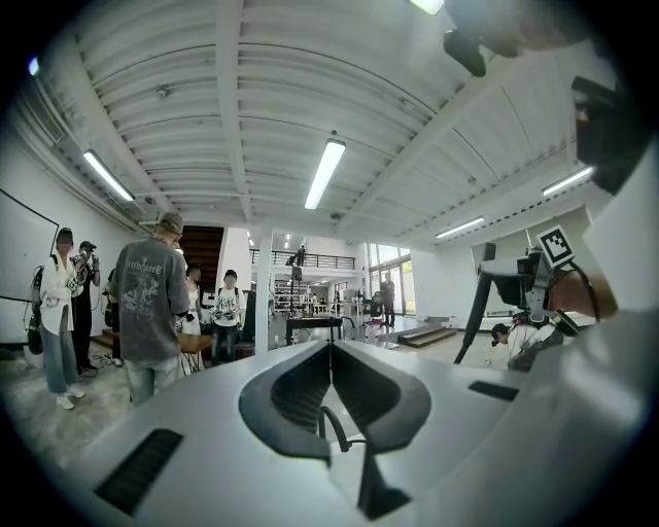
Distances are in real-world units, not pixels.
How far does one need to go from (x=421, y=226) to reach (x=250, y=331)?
4.54 meters

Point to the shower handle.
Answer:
[476, 309]

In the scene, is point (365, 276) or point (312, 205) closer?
point (312, 205)

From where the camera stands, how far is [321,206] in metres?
2.78

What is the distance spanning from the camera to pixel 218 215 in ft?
8.93

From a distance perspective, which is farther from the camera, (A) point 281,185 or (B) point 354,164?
(A) point 281,185

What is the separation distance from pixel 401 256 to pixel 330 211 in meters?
3.74

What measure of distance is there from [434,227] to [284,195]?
3.27m

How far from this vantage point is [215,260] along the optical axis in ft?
11.96

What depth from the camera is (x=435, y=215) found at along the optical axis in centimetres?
292.9

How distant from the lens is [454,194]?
2.15 metres

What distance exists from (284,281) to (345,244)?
2.66 metres

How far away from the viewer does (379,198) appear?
2.52m

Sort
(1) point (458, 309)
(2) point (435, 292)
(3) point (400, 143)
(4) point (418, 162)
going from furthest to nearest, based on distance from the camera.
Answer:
(2) point (435, 292) > (1) point (458, 309) > (4) point (418, 162) > (3) point (400, 143)

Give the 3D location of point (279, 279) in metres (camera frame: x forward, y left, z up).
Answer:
(5.658, 1.782, -0.638)

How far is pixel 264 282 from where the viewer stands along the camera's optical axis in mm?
2803

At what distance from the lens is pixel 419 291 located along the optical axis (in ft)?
17.13

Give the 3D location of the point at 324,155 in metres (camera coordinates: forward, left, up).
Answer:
(1.362, 0.021, 1.060)
